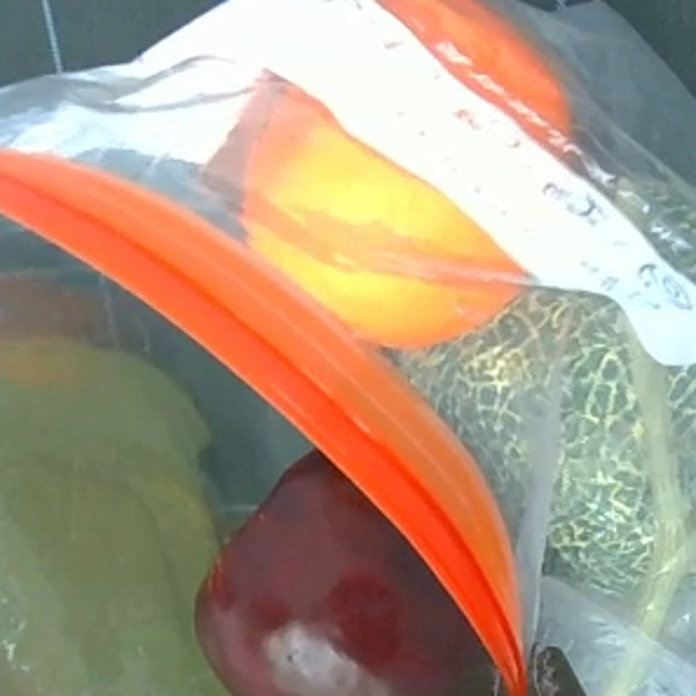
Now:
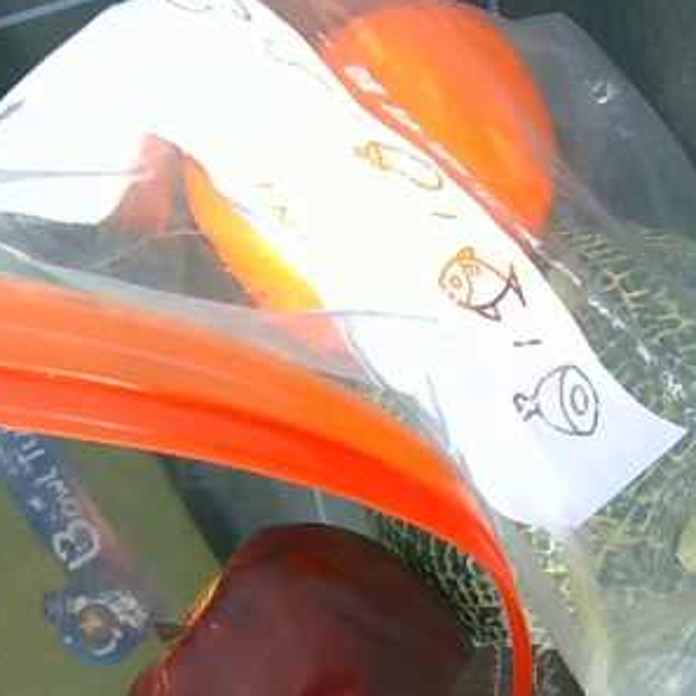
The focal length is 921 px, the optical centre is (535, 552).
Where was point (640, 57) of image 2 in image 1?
[689, 31]
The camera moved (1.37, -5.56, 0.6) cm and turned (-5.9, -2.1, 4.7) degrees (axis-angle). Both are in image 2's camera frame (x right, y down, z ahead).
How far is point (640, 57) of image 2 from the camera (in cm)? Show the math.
Same point in image 1: (689, 31)
Lens distortion: small
With the camera's turn undone = (689, 31) rotated by (5.9, 2.1, -4.7) degrees = (685, -120)
Parallax in y = -120 - 57 = -177 px
Pixels from centre = -120 - 552 = -672 px
Depth = (focal length * move down - pixels from centre * move ahead) / parallax = (921 * (-5.56) - (-672) * 0.6) / (-177) = (-5120.76 - (-403.2)) / (-177) = -4717.56 / (-177) = 26.7 cm
